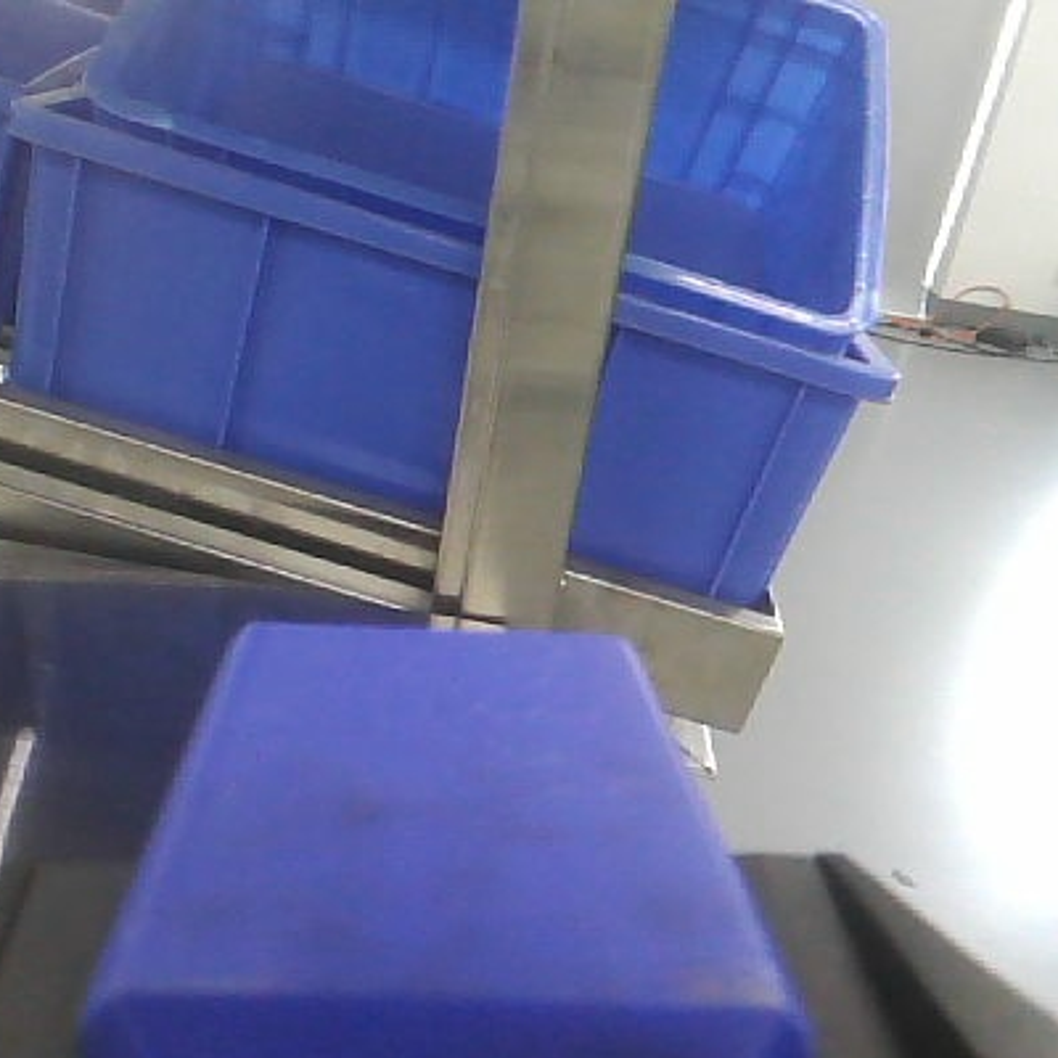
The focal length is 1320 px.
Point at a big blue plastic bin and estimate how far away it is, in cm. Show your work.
Location: (445, 1003)
Opposite edges: (109, 948), (771, 948)
Size in the image = 771 - 109 = 662 px
Real size: about 3.7 cm
Distance from the camera = focal length * real size / size in the image = 1320 * 3.7 / 662 = 7.4 cm
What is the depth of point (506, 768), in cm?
9.5
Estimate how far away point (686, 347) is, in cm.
67.3
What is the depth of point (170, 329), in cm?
70.6
